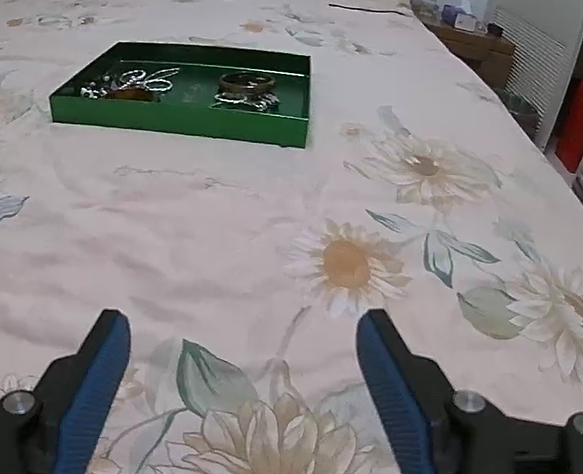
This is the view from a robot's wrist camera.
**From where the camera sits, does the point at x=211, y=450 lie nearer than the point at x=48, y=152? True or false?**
true

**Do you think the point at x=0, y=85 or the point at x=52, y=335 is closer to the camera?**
point at x=52, y=335

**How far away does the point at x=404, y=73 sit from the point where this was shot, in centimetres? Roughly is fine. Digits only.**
68

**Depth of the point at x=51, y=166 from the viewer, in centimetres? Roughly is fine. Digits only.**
37

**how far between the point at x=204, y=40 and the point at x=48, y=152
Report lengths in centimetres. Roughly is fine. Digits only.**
42

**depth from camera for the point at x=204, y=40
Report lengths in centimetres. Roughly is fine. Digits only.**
70

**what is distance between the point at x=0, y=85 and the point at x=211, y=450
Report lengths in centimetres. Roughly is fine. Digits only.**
57

